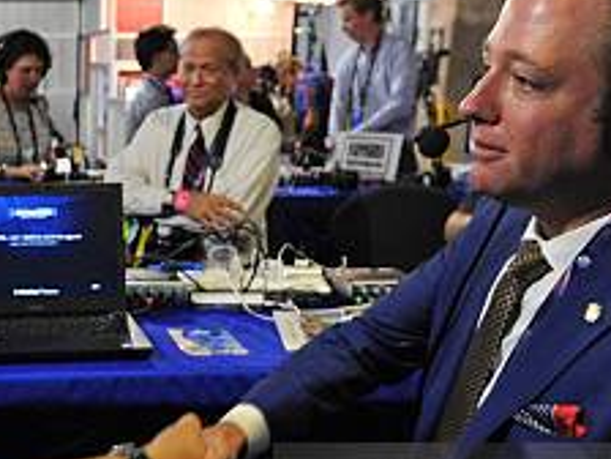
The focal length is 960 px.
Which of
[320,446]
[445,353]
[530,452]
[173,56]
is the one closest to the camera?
[530,452]

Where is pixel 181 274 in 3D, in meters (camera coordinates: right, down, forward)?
(-0.35, 0.13, 2.71)

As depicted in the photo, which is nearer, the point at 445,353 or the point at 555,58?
the point at 555,58

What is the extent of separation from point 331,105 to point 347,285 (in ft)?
18.7

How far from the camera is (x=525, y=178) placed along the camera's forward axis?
147 cm

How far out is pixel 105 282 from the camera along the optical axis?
2.21m

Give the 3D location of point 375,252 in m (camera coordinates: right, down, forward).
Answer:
(0.26, 0.10, 3.87)

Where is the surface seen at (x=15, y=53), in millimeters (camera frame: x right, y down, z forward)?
(-1715, -1046, 5626)

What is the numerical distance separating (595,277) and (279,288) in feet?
4.42

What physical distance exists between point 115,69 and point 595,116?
806 cm

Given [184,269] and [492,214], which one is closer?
[492,214]

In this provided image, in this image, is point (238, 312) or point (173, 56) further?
point (173, 56)

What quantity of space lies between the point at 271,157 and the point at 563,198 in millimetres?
2494

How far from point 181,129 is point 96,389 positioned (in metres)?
2.25

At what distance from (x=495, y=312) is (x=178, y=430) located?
21.2 inches

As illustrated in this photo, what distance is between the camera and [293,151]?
7.05 meters

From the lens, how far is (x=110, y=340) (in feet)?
6.87

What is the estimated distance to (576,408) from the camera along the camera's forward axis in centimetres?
132

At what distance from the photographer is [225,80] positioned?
3943 mm

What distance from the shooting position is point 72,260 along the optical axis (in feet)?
7.14

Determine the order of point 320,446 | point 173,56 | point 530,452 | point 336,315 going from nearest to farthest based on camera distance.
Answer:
point 530,452 → point 320,446 → point 336,315 → point 173,56

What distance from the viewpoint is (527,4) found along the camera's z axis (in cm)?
146

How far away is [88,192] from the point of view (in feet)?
7.15
